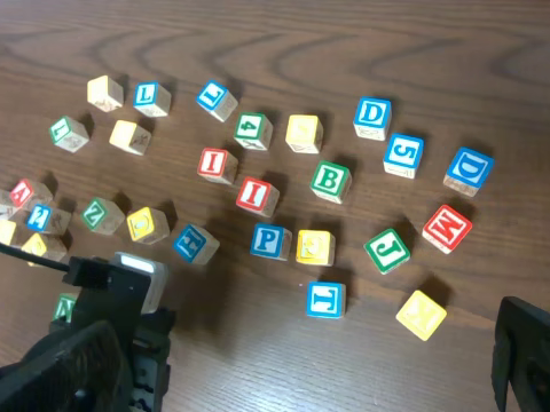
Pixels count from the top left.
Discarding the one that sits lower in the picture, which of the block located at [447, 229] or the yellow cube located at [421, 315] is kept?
The block
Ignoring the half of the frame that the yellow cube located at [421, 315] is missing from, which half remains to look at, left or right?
Right
